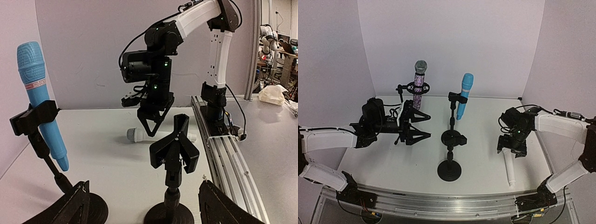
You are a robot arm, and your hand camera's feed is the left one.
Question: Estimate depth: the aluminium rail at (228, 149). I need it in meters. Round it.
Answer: 0.44 meters

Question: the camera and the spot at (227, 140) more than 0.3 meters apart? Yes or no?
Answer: yes

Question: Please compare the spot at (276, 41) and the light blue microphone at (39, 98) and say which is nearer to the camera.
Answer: the light blue microphone at (39, 98)

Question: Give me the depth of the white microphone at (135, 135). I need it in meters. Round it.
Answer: 0.52 meters

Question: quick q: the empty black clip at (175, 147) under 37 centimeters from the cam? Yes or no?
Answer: yes

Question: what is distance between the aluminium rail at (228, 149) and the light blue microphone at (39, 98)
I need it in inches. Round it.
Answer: 20 inches

